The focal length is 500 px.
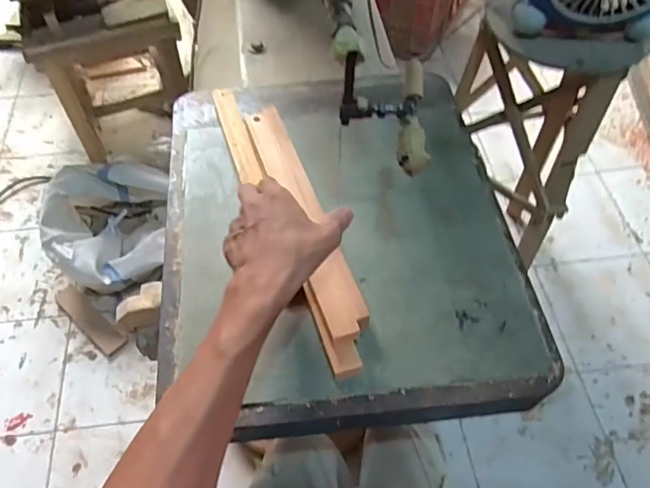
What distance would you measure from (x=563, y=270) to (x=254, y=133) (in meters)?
1.049

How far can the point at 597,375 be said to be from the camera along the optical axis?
1.158 m

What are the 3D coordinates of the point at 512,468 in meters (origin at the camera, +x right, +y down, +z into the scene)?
(0.390, 0.470, 1.025)

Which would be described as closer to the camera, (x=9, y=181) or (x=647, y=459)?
(x=647, y=459)

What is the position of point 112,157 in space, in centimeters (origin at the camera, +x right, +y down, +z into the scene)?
(-68.6, -27.2, 161.8)

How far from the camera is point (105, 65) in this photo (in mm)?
1780

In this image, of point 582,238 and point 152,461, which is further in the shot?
point 582,238

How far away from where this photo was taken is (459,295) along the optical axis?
1.620ft

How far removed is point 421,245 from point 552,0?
50.7cm

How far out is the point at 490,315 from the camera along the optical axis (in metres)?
0.480

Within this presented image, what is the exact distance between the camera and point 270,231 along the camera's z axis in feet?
1.247

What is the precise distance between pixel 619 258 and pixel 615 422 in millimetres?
474

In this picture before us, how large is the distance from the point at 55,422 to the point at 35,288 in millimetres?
390

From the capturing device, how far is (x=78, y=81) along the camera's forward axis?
56.33 inches

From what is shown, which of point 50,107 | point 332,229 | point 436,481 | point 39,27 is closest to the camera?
point 332,229

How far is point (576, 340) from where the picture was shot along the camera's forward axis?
122.2cm

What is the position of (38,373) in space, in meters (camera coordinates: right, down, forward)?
(-0.694, 0.314, 1.152)

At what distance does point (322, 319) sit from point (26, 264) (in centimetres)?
120.8

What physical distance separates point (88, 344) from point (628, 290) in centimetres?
135.5

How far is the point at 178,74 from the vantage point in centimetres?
147.0

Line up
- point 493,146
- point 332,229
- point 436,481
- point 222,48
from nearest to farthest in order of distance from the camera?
point 332,229 < point 436,481 < point 222,48 < point 493,146

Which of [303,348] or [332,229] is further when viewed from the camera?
[303,348]

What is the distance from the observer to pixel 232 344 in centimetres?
31.6
